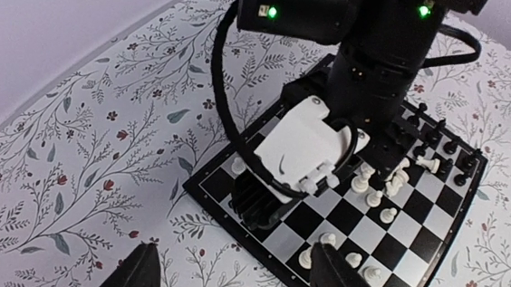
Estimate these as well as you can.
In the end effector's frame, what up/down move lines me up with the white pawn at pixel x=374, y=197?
Move the gripper 5.2 inches down.
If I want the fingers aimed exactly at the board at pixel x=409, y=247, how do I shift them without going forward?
Move 7.2 inches right and 6.5 inches down.
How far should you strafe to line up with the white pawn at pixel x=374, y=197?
About 5.9 inches right.
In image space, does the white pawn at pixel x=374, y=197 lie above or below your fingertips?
The white pawn at pixel x=374, y=197 appears above the fingertips in the photo.
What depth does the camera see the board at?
Roughly 10.4 inches from the viewpoint.
